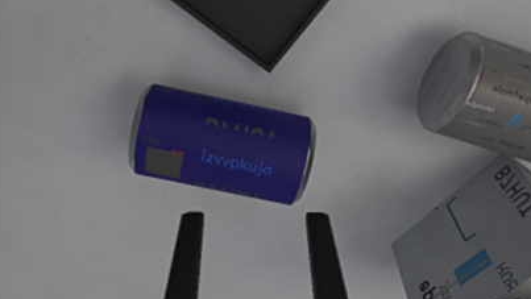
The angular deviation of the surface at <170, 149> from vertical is 77°.
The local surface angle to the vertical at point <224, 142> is 56°.
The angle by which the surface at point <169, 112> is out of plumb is 34°.
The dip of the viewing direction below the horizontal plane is 60°.
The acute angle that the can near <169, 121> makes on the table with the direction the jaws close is 12°.
